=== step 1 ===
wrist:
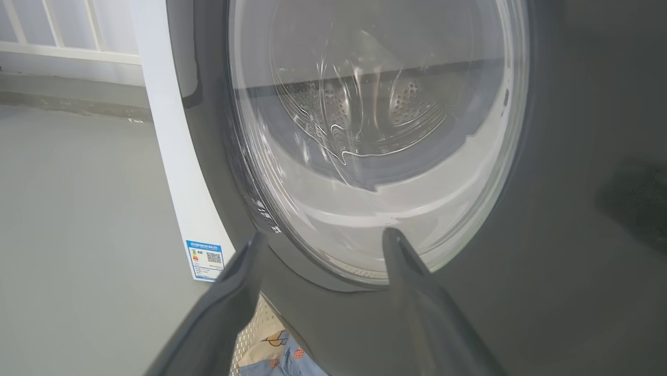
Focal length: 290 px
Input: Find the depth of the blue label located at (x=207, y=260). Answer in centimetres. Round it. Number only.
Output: 54
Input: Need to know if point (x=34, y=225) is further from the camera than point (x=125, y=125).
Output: No
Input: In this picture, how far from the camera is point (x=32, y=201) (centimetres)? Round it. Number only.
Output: 72
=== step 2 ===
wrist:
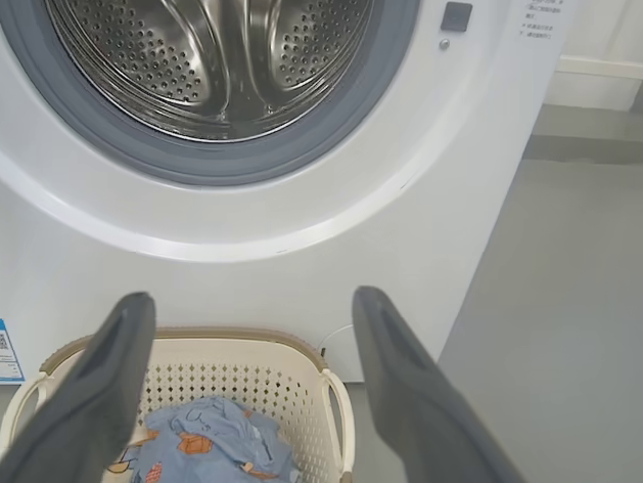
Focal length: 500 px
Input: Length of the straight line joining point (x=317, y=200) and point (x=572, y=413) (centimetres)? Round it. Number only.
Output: 45
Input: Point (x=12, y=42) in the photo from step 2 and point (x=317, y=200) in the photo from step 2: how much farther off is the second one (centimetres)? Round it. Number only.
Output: 13
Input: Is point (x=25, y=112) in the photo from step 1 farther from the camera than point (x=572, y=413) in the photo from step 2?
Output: Yes
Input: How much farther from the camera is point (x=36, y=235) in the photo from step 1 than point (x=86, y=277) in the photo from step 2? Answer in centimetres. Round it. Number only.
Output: 16
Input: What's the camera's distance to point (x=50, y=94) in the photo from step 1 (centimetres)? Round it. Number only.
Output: 105
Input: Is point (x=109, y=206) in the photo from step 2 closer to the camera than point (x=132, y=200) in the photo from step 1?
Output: Yes
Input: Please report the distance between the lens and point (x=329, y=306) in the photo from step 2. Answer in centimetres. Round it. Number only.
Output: 55
